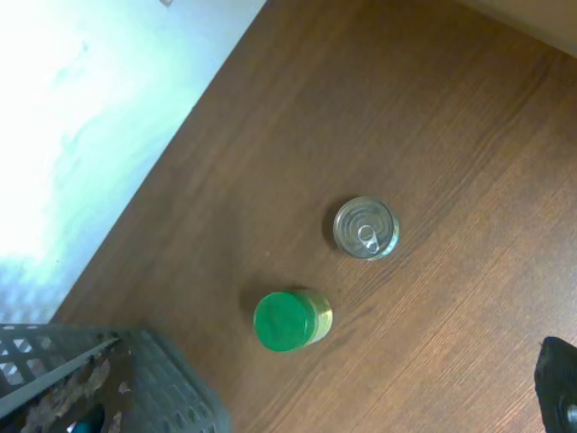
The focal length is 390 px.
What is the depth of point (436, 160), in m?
0.480
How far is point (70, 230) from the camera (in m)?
0.588
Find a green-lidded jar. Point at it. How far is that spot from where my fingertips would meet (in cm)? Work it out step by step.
Where the fingertips would meet: at (337, 358), depth ≈ 9.5 cm
Green-lidded jar: at (295, 314), depth ≈ 42.2 cm
Ahead = object depth − fingertip depth = 42.2 − 9.5 = 32.7 cm
Right of the fingertips ≈ -4.6 cm
Down from the fingertips ≈ 7.3 cm
Straight-line distance = √(ahead² + right² + down²) = √(32.7² + (-4.6)² + 7.3²) = 33.8 cm
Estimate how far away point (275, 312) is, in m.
0.430
